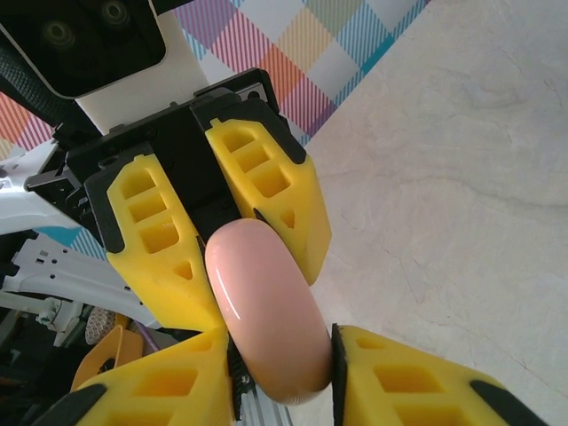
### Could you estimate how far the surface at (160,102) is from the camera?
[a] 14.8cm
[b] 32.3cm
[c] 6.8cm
a

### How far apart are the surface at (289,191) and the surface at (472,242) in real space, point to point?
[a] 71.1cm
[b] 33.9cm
b

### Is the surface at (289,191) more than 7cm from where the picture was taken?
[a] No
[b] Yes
b

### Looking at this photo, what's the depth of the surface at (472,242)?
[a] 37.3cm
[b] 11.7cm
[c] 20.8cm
a

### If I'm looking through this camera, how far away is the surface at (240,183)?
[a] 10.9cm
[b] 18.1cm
a

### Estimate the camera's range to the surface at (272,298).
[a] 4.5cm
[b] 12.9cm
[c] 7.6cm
c

